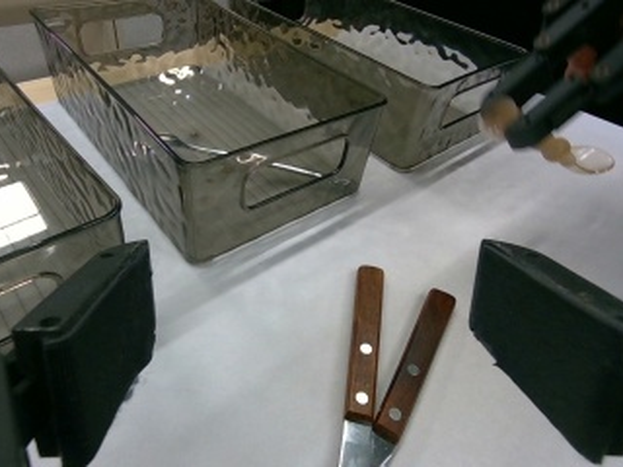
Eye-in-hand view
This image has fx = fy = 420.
Input: Work out how far the point at (x=277, y=113) is from the camera's viewpoint. Answer in a sentence.
Output: That's 379 millimetres.
Input: Work out how far the point at (x=485, y=353) is from the camera's viewpoint. Answer in a sentence.
Output: That's 242 millimetres.
Input: Work out how far the point at (x=158, y=45) is from the camera's viewpoint. Answer in a sentence.
Output: That's 416 millimetres.
Input: Work out how far the point at (x=326, y=32) is from the camera's viewpoint. Answer in a sentence.
Output: That's 546 millimetres.
Input: Work out how far the point at (x=220, y=37) is from the camera's viewpoint. Answer in a sentence.
Output: That's 401 millimetres.
